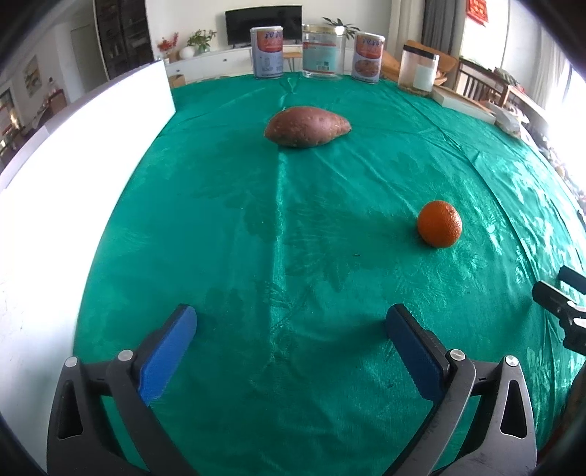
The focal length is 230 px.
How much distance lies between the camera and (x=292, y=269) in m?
0.128

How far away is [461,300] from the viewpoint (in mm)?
112

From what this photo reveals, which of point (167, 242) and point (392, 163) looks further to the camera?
point (392, 163)

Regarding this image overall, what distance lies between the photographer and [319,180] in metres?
0.173

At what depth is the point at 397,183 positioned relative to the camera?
174 millimetres

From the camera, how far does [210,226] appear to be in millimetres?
148

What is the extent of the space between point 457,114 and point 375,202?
16.83 inches

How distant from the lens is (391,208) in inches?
6.16

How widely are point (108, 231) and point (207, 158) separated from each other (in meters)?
0.115

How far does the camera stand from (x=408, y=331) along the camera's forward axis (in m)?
0.083

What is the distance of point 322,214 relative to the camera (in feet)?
0.500

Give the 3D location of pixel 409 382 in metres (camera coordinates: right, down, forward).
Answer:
(0.061, 0.072, 0.088)

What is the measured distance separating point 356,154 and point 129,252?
0.212 m

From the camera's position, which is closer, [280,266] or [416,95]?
[280,266]

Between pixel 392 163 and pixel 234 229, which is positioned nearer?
pixel 234 229

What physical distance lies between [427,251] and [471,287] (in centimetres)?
4.4

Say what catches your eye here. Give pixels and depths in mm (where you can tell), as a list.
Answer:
- brown sweet potato (307,126): 175 mm
- orange (440,223): 122 mm
- white box (73,176)

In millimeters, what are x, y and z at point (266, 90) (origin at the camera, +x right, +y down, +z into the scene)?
(-42, -259, 320)
